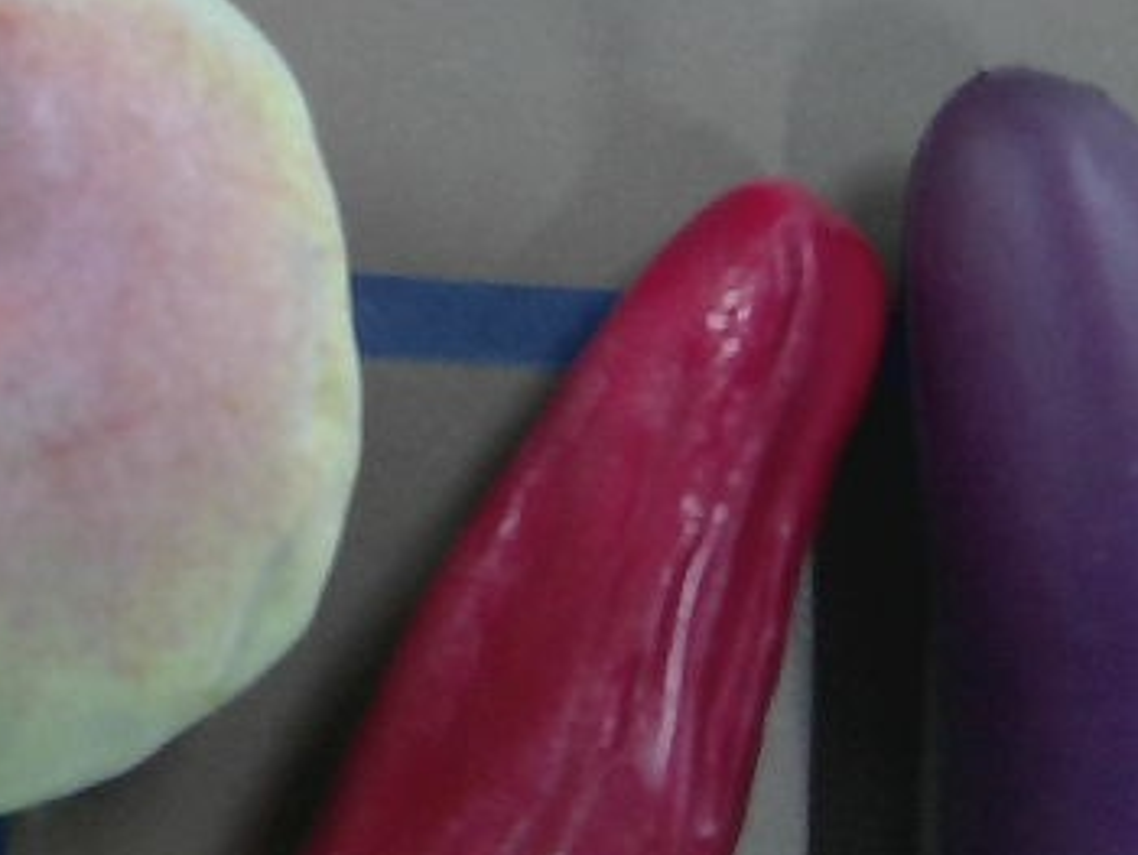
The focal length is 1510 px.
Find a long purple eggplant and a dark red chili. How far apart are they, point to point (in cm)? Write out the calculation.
Long purple eggplant: at (1126, 642), depth ≈ 15.8 cm
Dark red chili: at (541, 794), depth ≈ 14.8 cm
Offset in the image plane ≈ 6.4 cm
Depth offset = 15.8 − 14.8 = 1.0 cm
Straight-line distance = √(offset in the image plane² + depth offset²) = √(6.4² + 1.0²) = 6.5 cm
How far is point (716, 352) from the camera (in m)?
0.162
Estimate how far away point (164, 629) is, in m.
0.110
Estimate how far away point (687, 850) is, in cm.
15.0
